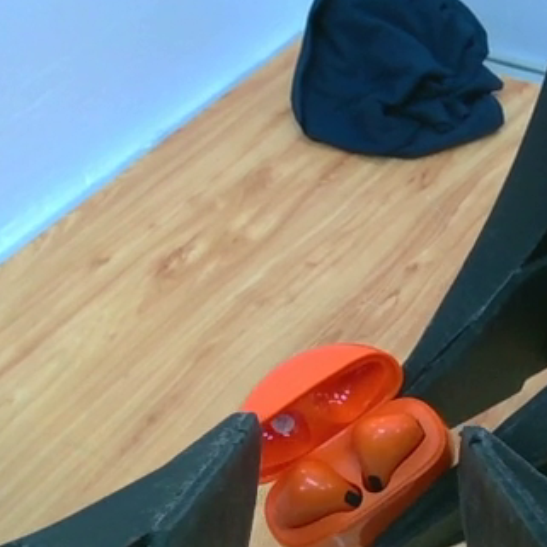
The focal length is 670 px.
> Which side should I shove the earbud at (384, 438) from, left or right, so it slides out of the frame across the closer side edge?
Left.
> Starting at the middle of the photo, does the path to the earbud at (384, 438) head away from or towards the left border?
Away from.
